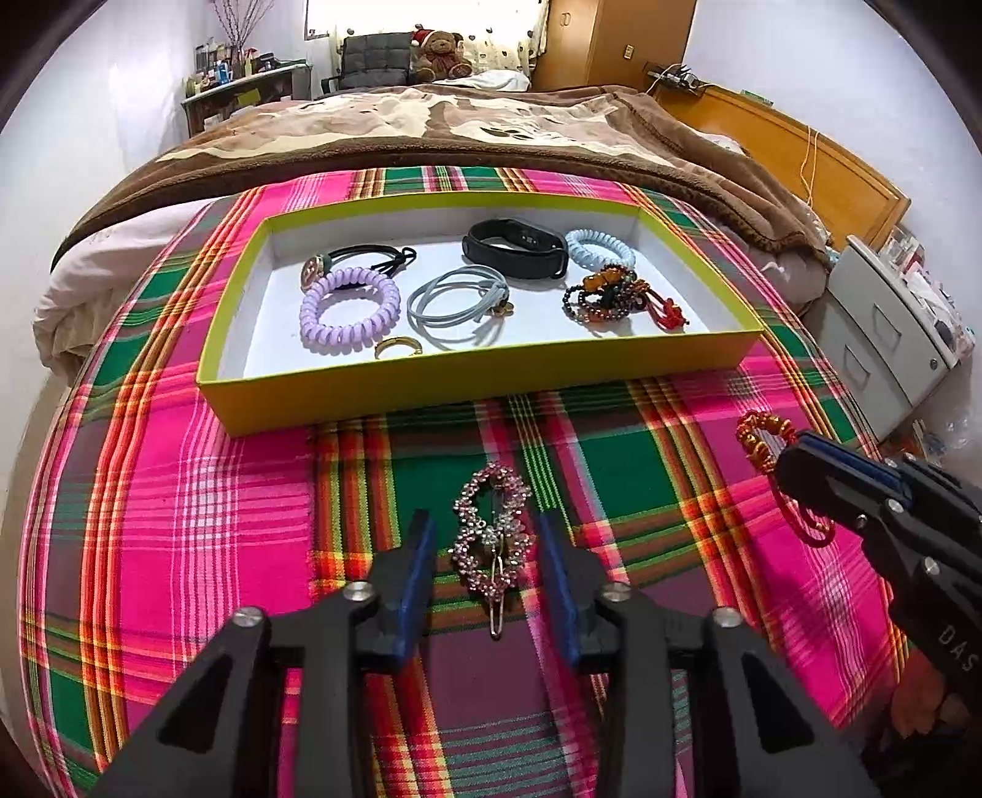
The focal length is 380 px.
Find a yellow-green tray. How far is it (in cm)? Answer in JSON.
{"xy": [479, 381], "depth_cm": 14.6}
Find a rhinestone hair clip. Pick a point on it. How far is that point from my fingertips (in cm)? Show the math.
Where the fingertips would meet: pixel (484, 521), depth ~ 13.1 cm
Rhinestone hair clip: pixel (493, 548), depth ~ 11.8 cm
Forward = object depth - fingertip depth = 11.8 - 13.1 = -1.3 cm
Right of the fingertips ~ 0.3 cm
Down from the fingertips ~ 0.6 cm
Distance = sqrt(forward**2 + right**2 + down**2) = sqrt((-1.3)**2 + 0.3**2 + 0.6**2) = 1.5 cm
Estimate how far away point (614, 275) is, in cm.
18.6
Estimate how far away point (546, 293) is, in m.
0.205
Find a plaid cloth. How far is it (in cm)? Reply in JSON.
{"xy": [185, 491], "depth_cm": 11.7}
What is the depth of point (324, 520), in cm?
12.2
